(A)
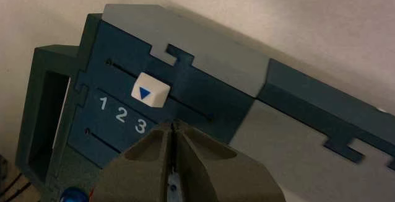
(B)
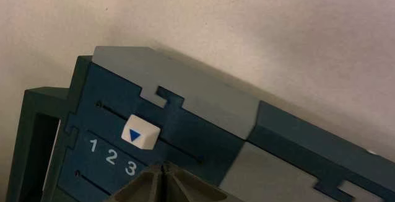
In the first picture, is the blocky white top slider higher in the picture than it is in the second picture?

yes

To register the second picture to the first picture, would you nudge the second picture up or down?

up

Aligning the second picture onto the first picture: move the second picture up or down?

up

